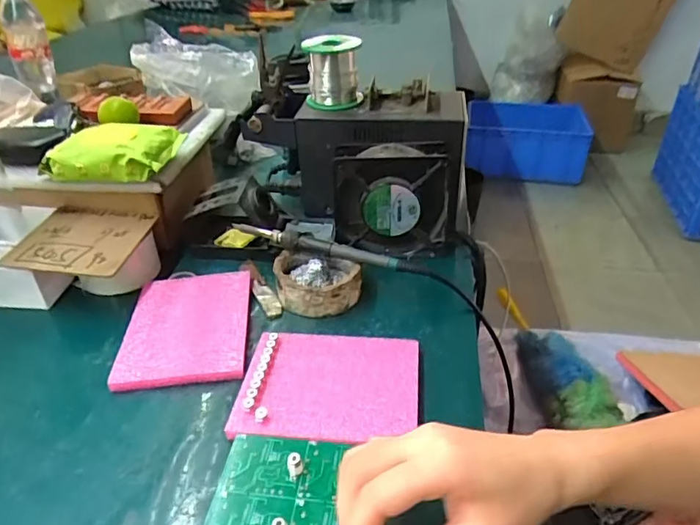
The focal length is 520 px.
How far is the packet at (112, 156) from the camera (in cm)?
55.2
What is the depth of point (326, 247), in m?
0.509
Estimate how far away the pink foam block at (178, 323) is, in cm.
48.3
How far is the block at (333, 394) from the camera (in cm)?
41.2
